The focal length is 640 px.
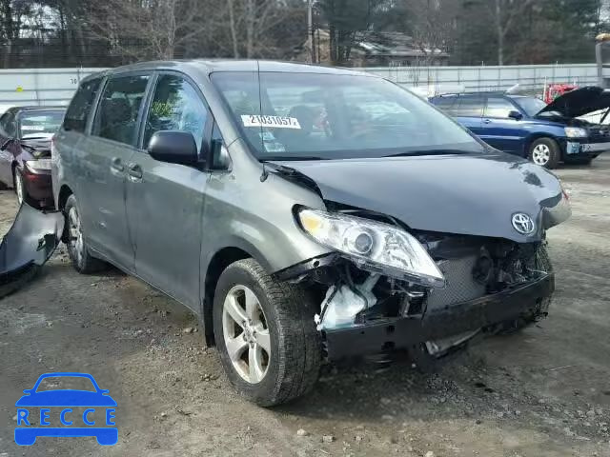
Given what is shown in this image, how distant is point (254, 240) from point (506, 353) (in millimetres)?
1842

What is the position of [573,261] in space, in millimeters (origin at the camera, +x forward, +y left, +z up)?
(6004, -2504, -307)

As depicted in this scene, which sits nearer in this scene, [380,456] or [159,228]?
[380,456]

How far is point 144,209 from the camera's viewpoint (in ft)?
13.5

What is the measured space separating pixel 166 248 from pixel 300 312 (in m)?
1.27

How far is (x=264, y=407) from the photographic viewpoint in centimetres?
329

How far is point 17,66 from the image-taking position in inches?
1447

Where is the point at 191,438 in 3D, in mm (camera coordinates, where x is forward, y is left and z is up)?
(3059, 541, -999)

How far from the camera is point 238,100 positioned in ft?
12.2

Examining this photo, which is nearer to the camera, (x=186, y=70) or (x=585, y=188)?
(x=186, y=70)

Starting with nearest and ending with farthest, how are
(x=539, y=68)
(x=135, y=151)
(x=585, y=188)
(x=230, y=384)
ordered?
1. (x=230, y=384)
2. (x=135, y=151)
3. (x=585, y=188)
4. (x=539, y=68)

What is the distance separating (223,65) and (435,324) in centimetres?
213

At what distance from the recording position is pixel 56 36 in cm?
3819

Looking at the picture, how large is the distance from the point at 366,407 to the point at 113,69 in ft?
11.3

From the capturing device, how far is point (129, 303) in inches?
199

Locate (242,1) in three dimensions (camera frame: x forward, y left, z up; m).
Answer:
(32.75, 3.18, 11.57)

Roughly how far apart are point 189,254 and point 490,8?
57096 mm

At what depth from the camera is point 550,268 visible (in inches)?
154

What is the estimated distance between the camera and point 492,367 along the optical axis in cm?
376

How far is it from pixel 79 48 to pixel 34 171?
109ft

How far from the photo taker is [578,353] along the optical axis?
155 inches

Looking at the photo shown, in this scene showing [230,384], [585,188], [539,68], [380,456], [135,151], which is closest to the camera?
[380,456]

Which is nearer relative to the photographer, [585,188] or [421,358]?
[421,358]
